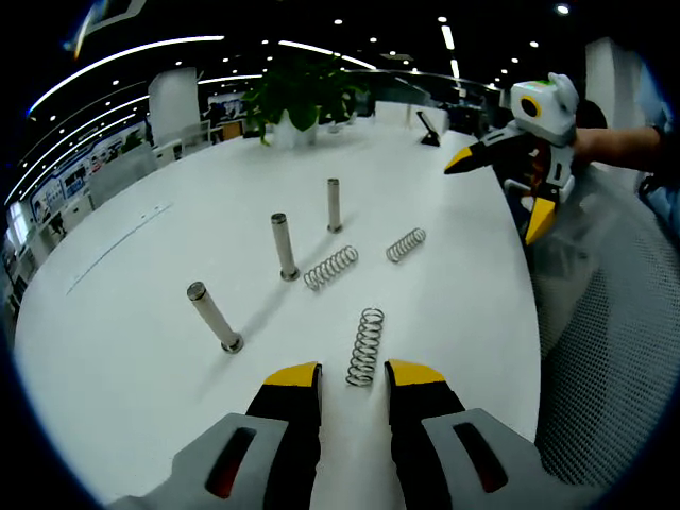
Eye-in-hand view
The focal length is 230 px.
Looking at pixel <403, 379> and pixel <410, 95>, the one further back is pixel <410, 95>.
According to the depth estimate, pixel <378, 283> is 7.5 inches from the camera.
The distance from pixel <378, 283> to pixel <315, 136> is 24.5 inches.
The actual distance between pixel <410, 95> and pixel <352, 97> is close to 207.9 inches.
